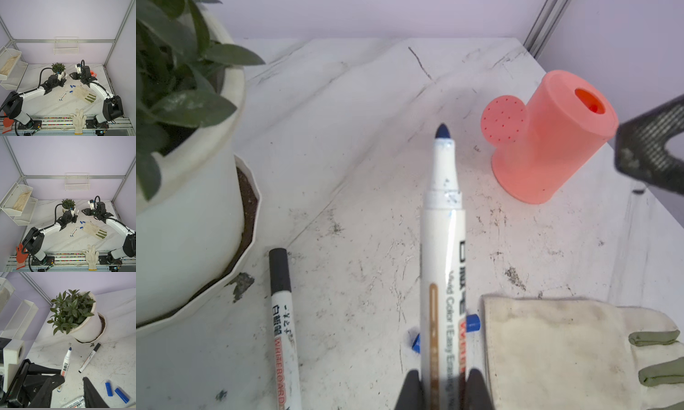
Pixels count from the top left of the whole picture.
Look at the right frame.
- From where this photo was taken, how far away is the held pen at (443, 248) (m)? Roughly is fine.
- The picture puts the held pen at (443, 248) at a depth of 0.09 m.
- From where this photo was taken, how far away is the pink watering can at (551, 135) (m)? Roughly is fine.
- The picture puts the pink watering can at (551, 135) at a depth of 0.30 m.
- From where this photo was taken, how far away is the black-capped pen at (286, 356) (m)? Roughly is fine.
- The picture puts the black-capped pen at (286, 356) at a depth of 0.22 m.
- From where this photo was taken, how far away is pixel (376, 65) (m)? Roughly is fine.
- The picture puts pixel (376, 65) at a depth of 0.44 m.
